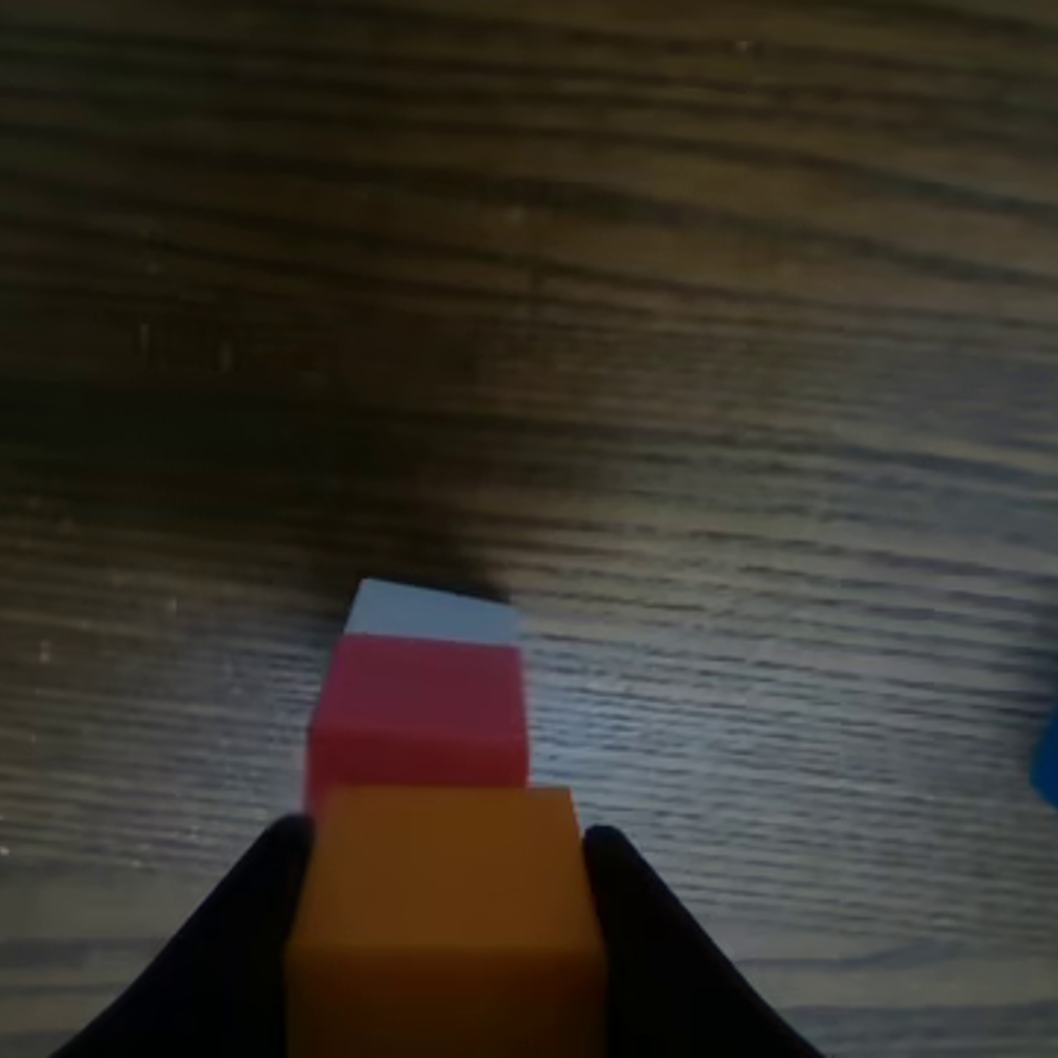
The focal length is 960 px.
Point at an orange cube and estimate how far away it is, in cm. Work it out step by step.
Position in the image: (445, 953)
Opposite edges: (295, 922), (595, 922)
Size in the image = 595 - 295 = 300 px
True size ≈ 2.5 cm
Depth = focal length * true size / size in the image = 960 * 2.5 / 300 = 8.0 cm
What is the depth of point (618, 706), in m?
0.163
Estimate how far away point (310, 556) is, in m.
0.158
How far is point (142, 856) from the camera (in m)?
0.176
